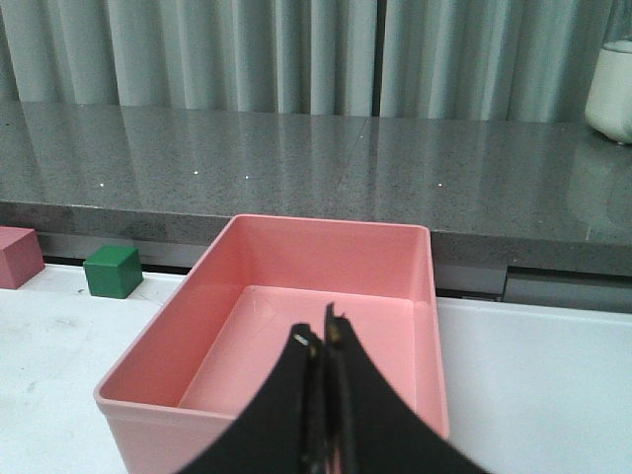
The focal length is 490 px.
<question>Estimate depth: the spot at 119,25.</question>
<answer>1.186 m.</answer>
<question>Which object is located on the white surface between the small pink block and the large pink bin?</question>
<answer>A green block is located between them.</answer>
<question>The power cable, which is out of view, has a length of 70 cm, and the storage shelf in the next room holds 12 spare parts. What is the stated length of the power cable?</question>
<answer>70 cm</answer>
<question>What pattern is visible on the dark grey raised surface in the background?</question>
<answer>Small, light speckles</answer>
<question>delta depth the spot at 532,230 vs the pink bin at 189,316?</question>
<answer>0.118 m.</answer>
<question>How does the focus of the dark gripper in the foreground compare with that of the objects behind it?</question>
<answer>The gripper appears blurred, whereas the objects behind it are sharper.</answer>
